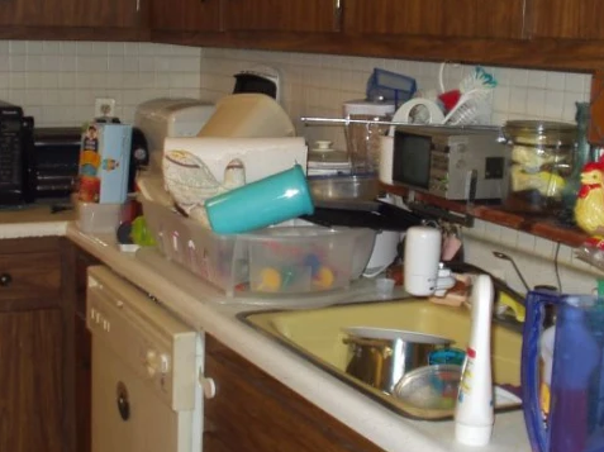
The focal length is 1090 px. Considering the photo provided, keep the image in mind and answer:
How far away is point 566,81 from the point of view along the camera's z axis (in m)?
2.06

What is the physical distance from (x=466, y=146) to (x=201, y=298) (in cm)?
58

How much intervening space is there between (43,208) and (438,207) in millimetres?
1318

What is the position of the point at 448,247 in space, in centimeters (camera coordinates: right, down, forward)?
(30, 4, 227)

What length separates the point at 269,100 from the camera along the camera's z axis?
257 centimetres

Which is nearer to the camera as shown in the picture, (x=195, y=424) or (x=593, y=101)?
(x=593, y=101)

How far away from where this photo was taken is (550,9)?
163 cm

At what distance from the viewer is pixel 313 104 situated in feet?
9.72

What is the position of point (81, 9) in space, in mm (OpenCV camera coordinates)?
(-654, -643, 3208)

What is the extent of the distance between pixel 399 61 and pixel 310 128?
458 millimetres

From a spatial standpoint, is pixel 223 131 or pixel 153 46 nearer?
pixel 223 131

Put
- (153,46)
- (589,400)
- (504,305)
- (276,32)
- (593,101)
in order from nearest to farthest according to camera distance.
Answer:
(589,400), (593,101), (504,305), (276,32), (153,46)

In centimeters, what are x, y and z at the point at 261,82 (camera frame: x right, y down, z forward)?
(-11, -41, 309)

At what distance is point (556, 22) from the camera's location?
1.62 m

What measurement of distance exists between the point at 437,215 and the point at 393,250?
0.42 ft

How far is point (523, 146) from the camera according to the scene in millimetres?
1919

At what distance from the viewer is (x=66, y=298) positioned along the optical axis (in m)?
2.94

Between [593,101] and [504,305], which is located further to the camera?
[504,305]

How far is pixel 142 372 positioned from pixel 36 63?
5.17ft

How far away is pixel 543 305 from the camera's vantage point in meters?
1.27

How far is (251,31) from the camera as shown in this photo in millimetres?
2620

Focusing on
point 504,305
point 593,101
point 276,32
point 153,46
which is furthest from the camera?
point 153,46

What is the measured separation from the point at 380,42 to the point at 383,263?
1.55 feet
